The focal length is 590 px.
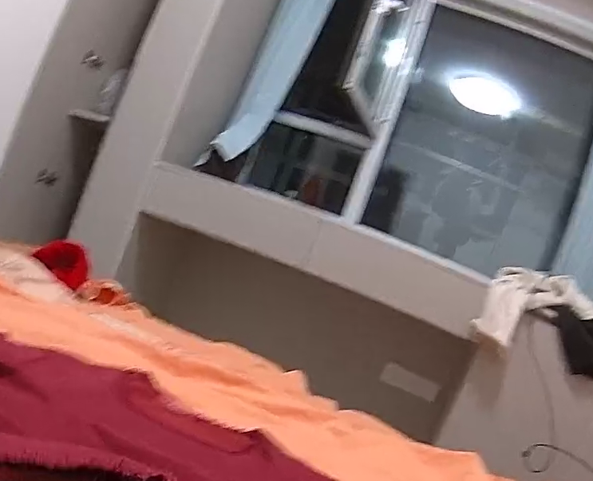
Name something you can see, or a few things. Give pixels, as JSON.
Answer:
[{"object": "window ledge", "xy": [310, 242]}]

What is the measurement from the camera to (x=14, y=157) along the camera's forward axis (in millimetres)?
2245

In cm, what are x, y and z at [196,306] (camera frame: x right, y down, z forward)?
(-45.1, 29.8, 265.8)

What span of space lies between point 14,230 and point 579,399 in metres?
2.302

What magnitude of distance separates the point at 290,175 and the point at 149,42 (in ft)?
3.155

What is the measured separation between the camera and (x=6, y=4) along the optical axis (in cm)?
196.9

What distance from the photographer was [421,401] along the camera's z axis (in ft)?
7.836

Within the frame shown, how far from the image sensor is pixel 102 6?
7.985 ft

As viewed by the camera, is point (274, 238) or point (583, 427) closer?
point (583, 427)

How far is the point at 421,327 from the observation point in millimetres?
2448

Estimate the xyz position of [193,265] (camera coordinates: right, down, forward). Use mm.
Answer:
(-467, 110, 2691)

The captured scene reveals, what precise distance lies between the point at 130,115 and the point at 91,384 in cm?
196.0

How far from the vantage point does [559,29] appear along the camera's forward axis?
8.672ft

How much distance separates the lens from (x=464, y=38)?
290.2 cm

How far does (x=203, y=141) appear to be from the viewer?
100.48 inches

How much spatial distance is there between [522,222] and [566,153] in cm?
44.8

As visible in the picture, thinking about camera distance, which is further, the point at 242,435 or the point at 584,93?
the point at 584,93

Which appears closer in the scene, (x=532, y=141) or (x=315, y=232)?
(x=315, y=232)
